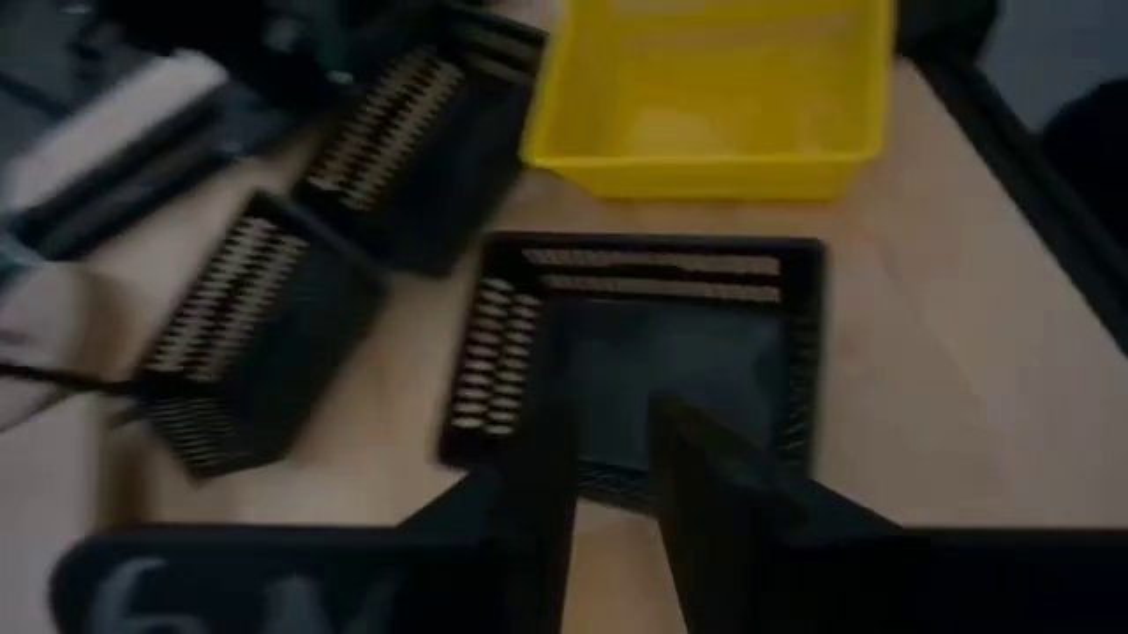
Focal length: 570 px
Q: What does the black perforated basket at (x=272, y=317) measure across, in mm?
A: 105
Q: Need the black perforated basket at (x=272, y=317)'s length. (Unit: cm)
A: 15.6
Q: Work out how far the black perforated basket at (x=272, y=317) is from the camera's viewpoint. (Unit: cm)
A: 39.5
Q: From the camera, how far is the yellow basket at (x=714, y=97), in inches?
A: 12.3
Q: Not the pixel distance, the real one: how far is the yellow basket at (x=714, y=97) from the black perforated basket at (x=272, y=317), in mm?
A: 322
